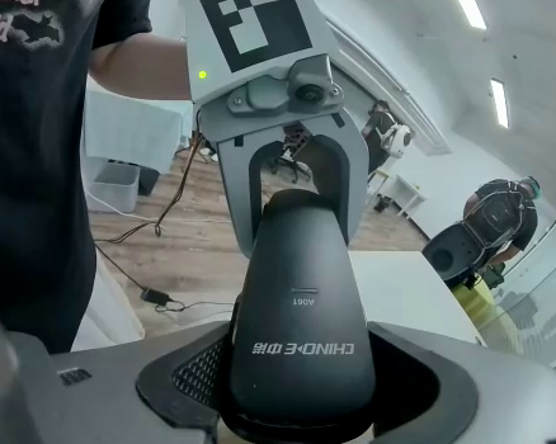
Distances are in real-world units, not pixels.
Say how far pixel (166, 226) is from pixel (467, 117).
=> 5.02m.
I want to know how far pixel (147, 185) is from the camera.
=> 1.32m.
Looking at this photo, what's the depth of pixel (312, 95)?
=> 0.11m.
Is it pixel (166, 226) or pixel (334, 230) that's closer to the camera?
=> Pixel (334, 230).
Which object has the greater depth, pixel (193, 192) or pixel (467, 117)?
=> Pixel (467, 117).
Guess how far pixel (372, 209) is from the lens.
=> 3.16m.
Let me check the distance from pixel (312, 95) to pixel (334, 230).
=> 0.09m.
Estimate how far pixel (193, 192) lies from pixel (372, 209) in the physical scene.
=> 2.88m.
